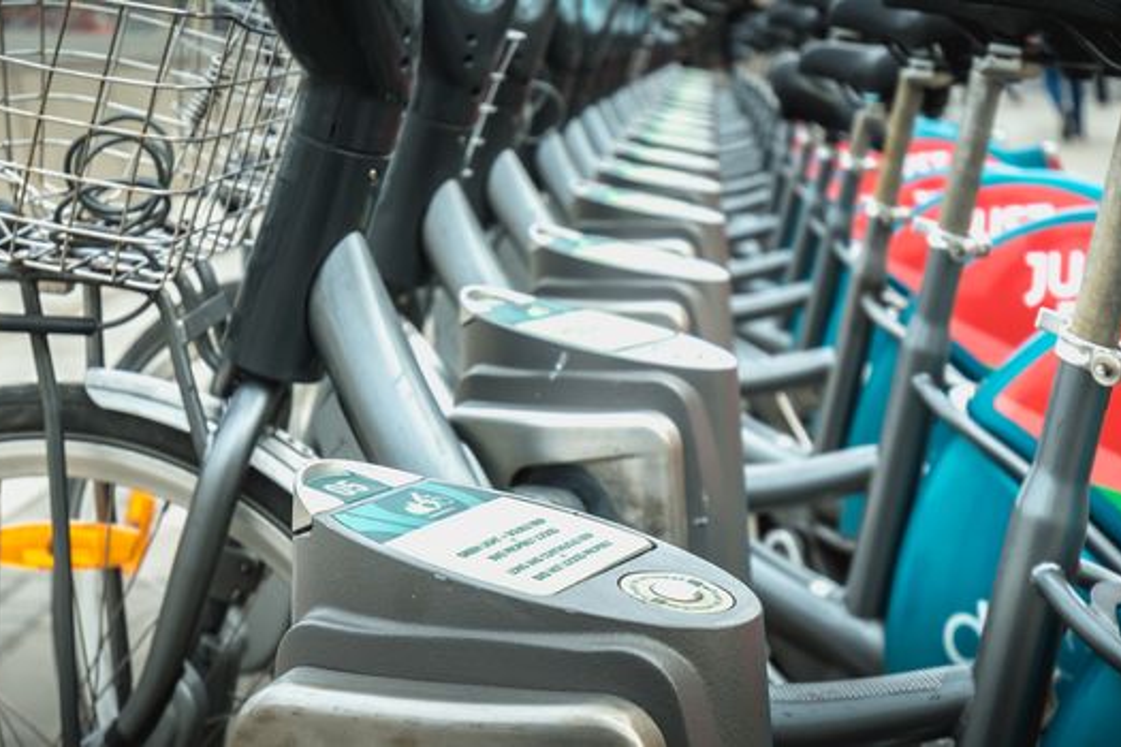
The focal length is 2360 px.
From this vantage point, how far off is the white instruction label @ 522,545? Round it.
approx. 1.5m
